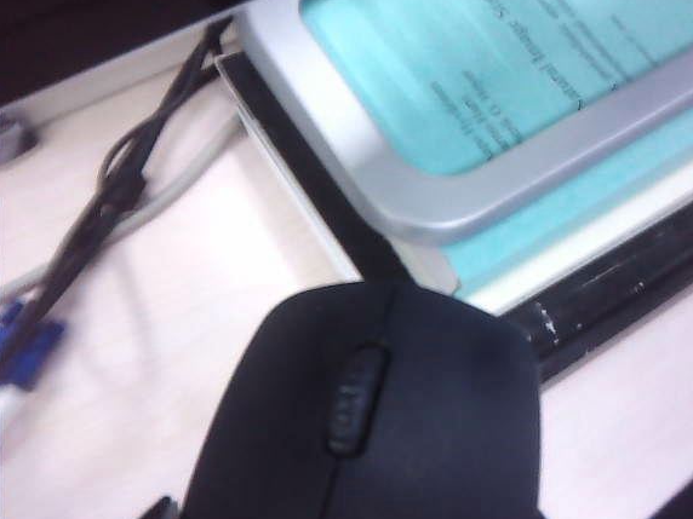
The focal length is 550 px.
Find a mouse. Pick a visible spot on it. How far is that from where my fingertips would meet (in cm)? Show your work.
Where the fingertips would meet: pixel (340, 505), depth ≈ 9.5 cm
Mouse: pixel (372, 448), depth ≈ 8.6 cm
Forward = object depth - fingertip depth = 8.6 - 9.5 = -0.9 cm
Right of the fingertips ≈ 0.6 cm
Down from the fingertips ≈ -1.2 cm
Distance = sqrt(forward^2 + right^2 + down^2) = sqrt((-0.9)^2 + 0.6^2 + (-1.2)^2) = 1.6 cm
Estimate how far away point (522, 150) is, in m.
0.202
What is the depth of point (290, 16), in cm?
21.8
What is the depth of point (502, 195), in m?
0.195
